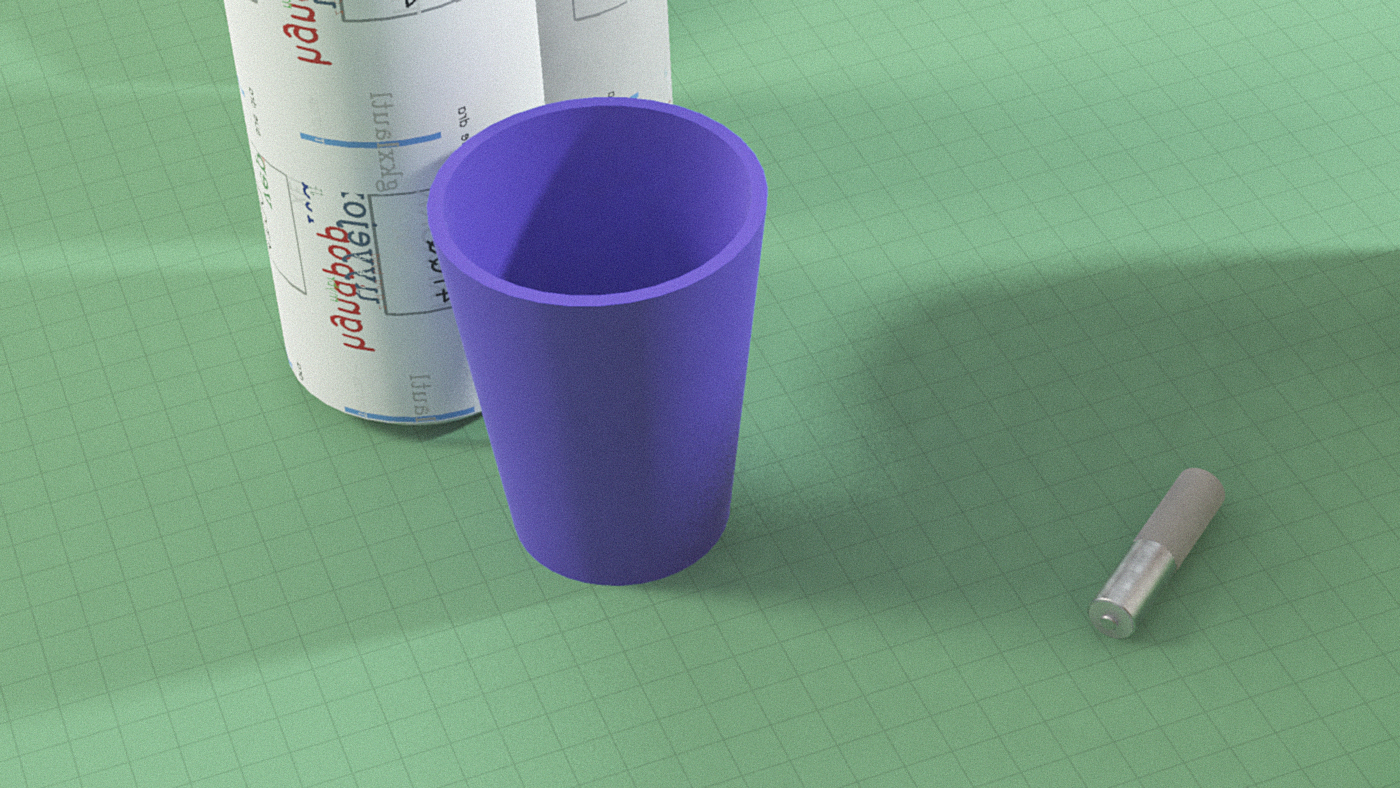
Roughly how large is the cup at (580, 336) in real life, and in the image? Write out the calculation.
Actual size ≈ 9.8 cm
Endpoints: (552, 570), (610, 97)
Size in the image = √((610 − 552)² + (570 − 97)²) = 477 px
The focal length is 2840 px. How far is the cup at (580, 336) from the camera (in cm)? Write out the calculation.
Distance = focal length × actual size / size in the image = 2840 × 9.8 / 477 = 58.3 cm
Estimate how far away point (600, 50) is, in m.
0.641
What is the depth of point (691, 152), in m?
0.568
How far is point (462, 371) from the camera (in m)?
0.608
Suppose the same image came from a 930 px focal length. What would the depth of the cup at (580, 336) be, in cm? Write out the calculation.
Distance = focal length × actual size / size in the image = 930 × 9.8 / 477 = 19.1 cm
